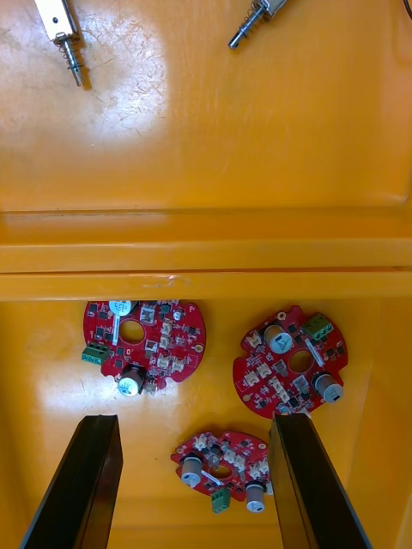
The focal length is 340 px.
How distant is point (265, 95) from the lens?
0.664 ft

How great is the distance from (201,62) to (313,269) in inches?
5.37

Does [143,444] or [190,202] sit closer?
[190,202]

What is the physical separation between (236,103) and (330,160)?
0.07 metres

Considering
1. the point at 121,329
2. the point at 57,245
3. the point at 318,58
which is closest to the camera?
the point at 57,245

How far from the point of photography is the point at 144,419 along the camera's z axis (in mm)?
280

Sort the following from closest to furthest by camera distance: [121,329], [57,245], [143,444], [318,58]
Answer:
[57,245] < [318,58] < [121,329] < [143,444]

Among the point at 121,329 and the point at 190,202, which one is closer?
the point at 190,202

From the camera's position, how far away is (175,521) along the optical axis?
0.32 m

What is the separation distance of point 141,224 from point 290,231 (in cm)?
8.4

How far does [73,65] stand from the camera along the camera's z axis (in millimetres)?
187

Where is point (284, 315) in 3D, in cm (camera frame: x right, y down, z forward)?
(6.3, 3.6, 24.5)

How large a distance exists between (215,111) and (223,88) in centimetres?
1.4

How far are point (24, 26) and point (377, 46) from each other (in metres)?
0.20

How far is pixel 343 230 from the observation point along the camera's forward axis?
18.0cm

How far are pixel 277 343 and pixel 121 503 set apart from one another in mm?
227

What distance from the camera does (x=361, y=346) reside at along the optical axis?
0.26 meters

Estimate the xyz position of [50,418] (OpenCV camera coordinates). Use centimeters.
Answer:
(-12.3, 12.7, 28.0)

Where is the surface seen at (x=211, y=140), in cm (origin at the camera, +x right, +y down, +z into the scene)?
(0.9, -7.9, 21.1)

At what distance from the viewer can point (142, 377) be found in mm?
248

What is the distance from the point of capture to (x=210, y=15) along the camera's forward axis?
0.19m

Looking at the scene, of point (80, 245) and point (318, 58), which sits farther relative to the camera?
point (318, 58)

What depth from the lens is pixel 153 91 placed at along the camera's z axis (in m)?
0.20
